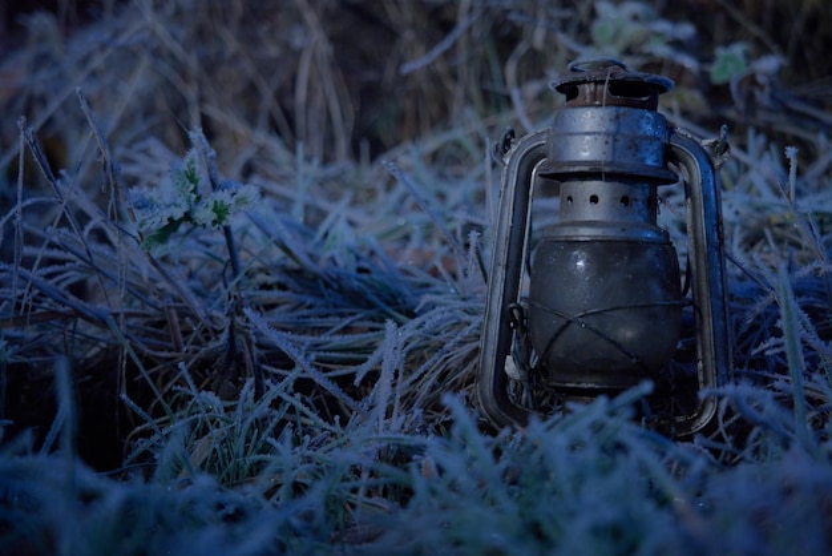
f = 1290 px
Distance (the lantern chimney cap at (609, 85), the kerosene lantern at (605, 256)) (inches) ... 4.1
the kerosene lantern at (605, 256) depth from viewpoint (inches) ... 30.7
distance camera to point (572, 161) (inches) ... 31.1
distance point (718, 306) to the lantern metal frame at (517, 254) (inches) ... 5.1
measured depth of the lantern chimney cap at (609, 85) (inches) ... 31.1
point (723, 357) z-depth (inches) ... 31.4
